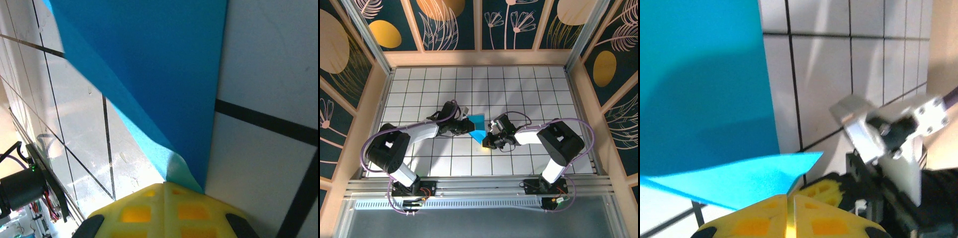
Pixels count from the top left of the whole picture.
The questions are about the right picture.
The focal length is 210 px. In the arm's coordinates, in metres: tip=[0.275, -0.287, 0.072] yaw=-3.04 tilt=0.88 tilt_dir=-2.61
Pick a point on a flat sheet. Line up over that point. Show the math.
Flat sheet: pixel (691, 79)
Going straight down, the gripper lands at: (724, 176)
Gap right in the picture ≈ -0.014 m
Gap up in the picture ≈ 0.059 m
Picture right, in the arm's axes = (cos(yaw), sin(yaw)) = (cos(-3.04), sin(-3.04)) = (-0.995, -0.101)
Picture up, in the arm's axes = (-sin(yaw), cos(yaw)) = (0.101, -0.995)
Move = gap right × picture right + gap up × picture up = -0.014 × (-0.995, -0.101) + 0.059 × (0.101, -0.995) = (0.020, -0.057) m
New position = tip + move = (0.275, -0.287) + (0.020, -0.057) = (0.295, -0.344) m
Distance to move = √(0.020² + (-0.057)²) = 0.060 m
Lined up before moving (within 0.02 m)? 0.060 ≥ 0.02, so no
